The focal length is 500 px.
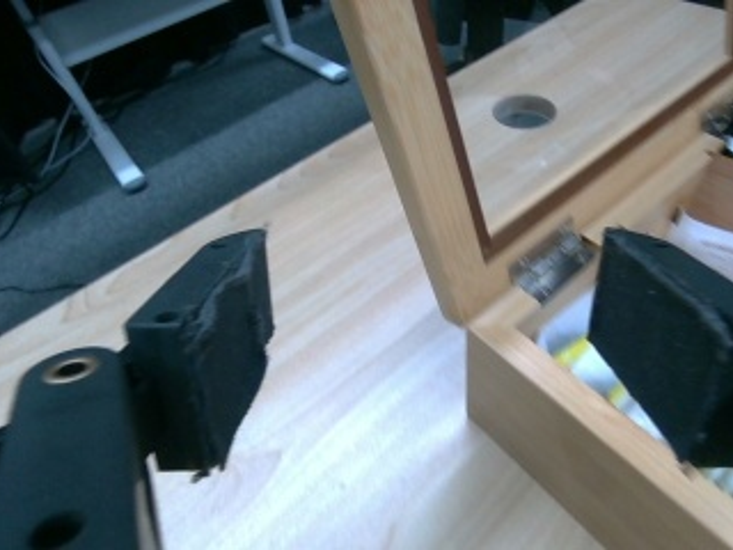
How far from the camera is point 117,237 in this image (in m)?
1.406

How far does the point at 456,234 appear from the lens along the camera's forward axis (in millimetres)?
168

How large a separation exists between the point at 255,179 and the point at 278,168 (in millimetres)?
77

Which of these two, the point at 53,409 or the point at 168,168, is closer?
the point at 53,409

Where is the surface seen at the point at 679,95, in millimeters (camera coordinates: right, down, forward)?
(150, -87, 228)

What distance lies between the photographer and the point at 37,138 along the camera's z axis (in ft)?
5.804

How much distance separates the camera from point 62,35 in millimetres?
1542

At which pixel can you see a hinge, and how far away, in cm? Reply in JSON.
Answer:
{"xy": [548, 260], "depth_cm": 19.4}

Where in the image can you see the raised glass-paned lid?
(418, 138)

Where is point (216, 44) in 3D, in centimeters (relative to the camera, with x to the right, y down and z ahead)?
(-60.0, -92.8, 203.8)

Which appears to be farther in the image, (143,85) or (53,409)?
(143,85)

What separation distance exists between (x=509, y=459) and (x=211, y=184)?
1425 mm

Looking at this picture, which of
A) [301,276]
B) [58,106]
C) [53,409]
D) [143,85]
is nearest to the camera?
[53,409]

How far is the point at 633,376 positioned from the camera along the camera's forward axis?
91 millimetres

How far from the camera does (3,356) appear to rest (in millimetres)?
306

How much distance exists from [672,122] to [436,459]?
0.188 m

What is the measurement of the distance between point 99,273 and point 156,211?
0.237 m

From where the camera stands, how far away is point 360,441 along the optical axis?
0.772ft

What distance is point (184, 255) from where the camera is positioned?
0.341m
